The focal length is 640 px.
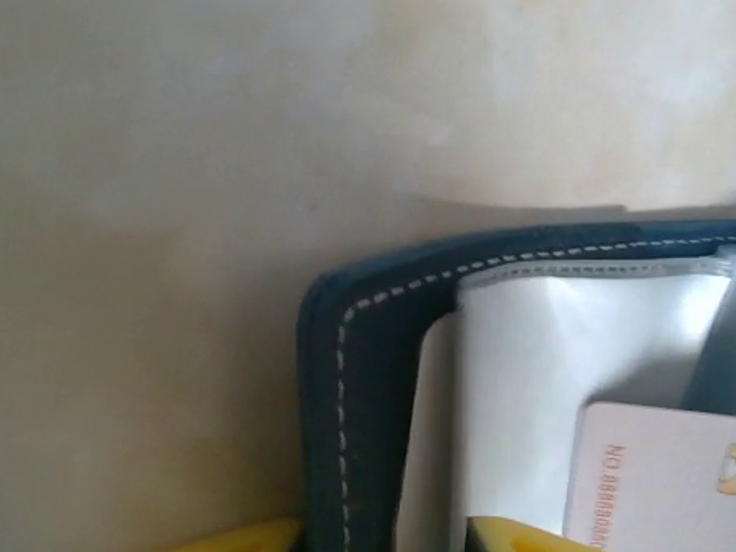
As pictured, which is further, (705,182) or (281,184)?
(705,182)

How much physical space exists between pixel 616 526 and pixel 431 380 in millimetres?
51

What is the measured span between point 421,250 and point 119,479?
4.4 cm

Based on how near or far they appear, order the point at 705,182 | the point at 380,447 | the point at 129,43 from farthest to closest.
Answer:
the point at 705,182 > the point at 380,447 > the point at 129,43

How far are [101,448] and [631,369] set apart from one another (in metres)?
0.075

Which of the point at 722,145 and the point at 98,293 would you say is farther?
the point at 722,145

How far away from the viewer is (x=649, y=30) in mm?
82

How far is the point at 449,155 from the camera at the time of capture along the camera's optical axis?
7.6cm

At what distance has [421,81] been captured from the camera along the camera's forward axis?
0.071m

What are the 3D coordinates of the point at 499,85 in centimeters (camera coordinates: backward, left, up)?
(-7.5, -1.5, 2.2)

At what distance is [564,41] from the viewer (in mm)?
77

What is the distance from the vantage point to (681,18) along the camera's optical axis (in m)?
0.084

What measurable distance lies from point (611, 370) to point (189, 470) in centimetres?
6.2

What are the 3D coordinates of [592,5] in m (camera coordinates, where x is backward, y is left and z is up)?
(-0.077, -0.027, 0.032)

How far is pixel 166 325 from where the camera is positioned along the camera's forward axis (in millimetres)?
68

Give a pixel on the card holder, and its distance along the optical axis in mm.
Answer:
(335,406), 73 mm

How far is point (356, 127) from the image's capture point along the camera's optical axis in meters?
0.069

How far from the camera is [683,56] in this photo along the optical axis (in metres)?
0.086

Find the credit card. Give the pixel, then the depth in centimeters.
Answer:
[653, 508], 10.1 centimeters
